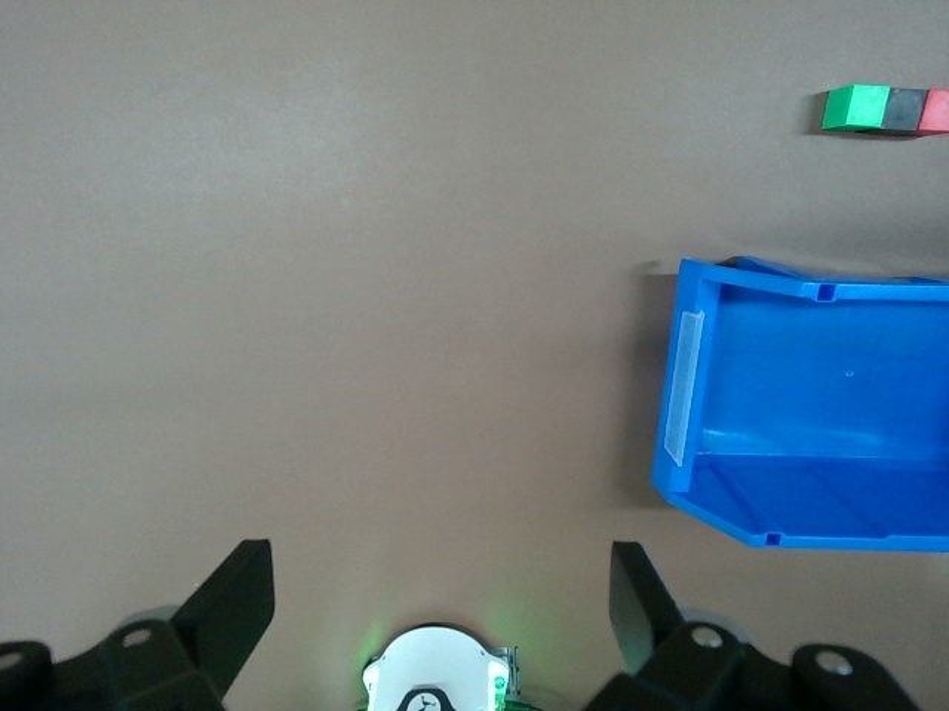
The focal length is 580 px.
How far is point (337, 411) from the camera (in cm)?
64.0
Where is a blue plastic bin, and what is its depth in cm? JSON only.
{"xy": [802, 437], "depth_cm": 63.9}
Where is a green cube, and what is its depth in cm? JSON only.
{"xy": [857, 104], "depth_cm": 50.0}
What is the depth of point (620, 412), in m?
0.633
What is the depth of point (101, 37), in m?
0.532
